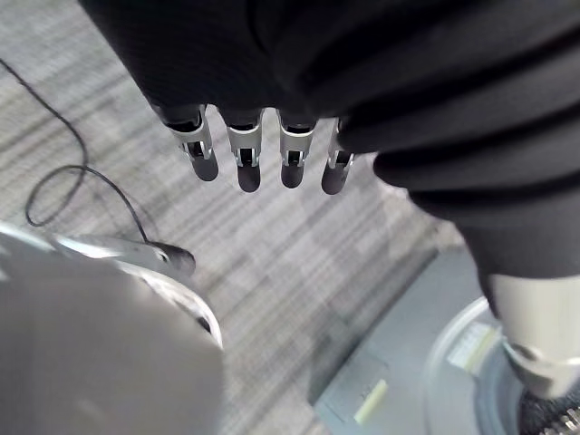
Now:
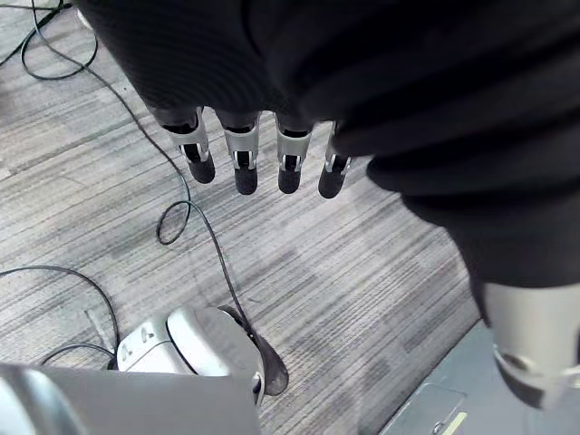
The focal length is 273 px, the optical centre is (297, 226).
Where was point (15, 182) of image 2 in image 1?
out of view
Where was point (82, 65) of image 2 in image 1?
out of view
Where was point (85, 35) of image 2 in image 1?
out of view
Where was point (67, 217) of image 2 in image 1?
out of view
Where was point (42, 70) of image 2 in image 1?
out of view
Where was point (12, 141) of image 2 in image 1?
out of view
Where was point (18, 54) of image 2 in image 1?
out of view
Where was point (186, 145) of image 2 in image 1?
on the gripper
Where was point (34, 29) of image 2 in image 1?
out of view
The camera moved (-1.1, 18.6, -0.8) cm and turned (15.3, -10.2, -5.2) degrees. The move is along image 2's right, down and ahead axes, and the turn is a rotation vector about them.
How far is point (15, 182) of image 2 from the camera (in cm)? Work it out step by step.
Same point in image 1: out of view, so can't triangulate
Depth ≈ 49.4 cm
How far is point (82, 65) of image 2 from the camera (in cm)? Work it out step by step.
Same point in image 1: out of view, so can't triangulate
Depth ≈ 56.9 cm
